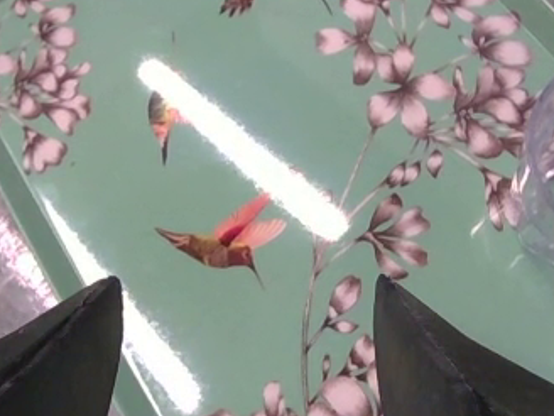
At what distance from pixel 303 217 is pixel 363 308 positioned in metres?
0.06

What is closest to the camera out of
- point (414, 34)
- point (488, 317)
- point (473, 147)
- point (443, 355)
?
point (443, 355)

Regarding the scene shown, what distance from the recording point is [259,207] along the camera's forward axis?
1.199 feet

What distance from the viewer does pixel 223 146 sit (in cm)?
37.8

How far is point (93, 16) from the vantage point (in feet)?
1.37

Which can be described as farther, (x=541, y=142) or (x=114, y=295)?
(x=541, y=142)

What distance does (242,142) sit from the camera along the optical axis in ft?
1.24

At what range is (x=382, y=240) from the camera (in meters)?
0.35

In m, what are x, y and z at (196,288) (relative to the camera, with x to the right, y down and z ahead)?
(-0.044, 0.044, 0.360)

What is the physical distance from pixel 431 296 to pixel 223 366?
0.11 meters

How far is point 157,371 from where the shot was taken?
0.35 m

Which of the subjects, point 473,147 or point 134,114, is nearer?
point 473,147

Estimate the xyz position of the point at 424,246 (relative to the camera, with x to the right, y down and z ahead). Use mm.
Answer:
(76, 20, 345)

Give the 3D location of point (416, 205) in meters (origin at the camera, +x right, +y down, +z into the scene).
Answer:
(0.073, -0.001, 0.351)

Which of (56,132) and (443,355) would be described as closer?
(443,355)

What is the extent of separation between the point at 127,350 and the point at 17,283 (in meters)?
0.08

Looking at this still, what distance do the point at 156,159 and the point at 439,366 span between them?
12.19 inches

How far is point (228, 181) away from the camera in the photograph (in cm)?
37.2

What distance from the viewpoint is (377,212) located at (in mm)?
353

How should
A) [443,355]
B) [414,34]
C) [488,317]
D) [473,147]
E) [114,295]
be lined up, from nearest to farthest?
[443,355], [114,295], [488,317], [473,147], [414,34]

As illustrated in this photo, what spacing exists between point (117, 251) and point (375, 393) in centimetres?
16.1

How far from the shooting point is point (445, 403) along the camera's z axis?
0.284ft
